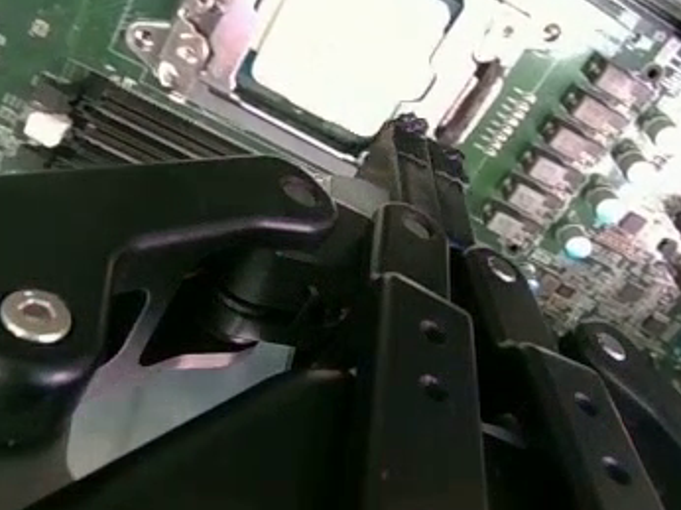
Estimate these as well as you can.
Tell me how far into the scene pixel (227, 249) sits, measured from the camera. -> ~10.3 centimeters.
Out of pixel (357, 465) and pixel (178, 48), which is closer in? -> Pixel (357, 465).
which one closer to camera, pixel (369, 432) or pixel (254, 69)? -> Pixel (369, 432).
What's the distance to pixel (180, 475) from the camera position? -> ~6.9 centimeters.
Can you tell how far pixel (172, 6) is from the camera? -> ~20.4 centimeters.
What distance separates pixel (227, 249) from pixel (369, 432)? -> ~3.8 centimeters.
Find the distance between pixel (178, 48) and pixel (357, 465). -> ~15.8 centimeters.
